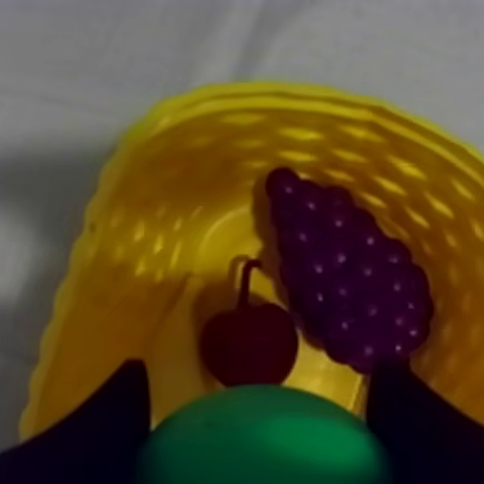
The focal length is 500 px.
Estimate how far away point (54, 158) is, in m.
0.318
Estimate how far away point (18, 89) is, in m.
0.327
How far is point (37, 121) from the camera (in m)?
0.323
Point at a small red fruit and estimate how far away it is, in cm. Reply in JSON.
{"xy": [249, 343], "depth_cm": 25.7}
